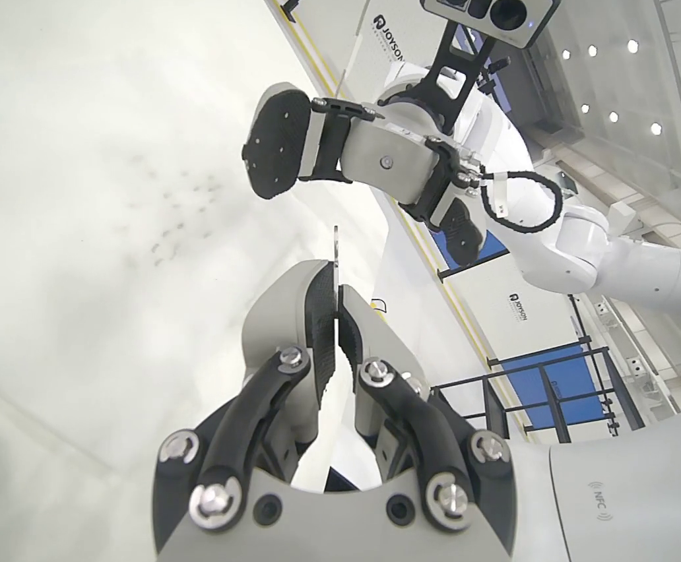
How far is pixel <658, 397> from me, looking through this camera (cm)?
about 341.7cm
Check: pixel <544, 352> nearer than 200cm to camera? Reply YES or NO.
NO
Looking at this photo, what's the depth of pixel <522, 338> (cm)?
about 373.8cm
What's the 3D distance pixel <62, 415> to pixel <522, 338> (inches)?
about 170.5in
